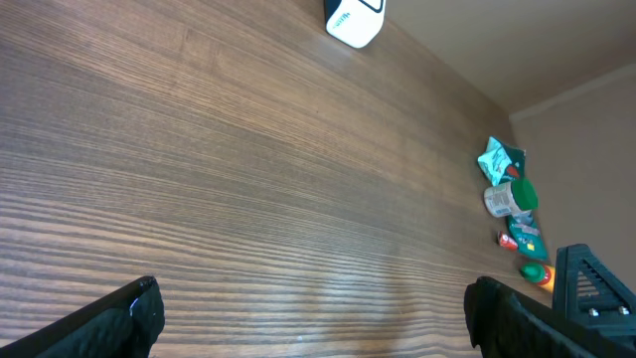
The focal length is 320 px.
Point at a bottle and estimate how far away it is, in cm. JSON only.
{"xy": [511, 199], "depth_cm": 65.4}
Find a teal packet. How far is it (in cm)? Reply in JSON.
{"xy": [502, 160], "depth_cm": 76.0}
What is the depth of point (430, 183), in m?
0.577
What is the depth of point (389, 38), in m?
0.656
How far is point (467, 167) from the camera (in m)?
0.693
